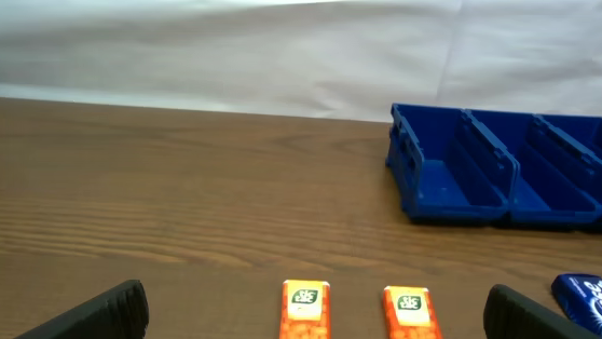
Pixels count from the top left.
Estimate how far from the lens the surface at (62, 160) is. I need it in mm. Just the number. 456
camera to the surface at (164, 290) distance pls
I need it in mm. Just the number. 291
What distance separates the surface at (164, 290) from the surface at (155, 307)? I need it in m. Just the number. 0.016
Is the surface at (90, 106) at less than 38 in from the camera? yes
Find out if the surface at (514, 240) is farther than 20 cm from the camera yes
